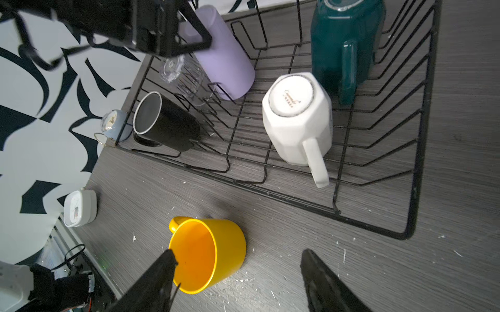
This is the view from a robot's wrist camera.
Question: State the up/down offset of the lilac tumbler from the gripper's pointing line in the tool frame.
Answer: up 9.0 centimeters

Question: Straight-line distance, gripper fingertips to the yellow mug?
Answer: 23.8 centimeters

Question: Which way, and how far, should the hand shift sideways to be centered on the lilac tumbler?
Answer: left 1.9 centimeters

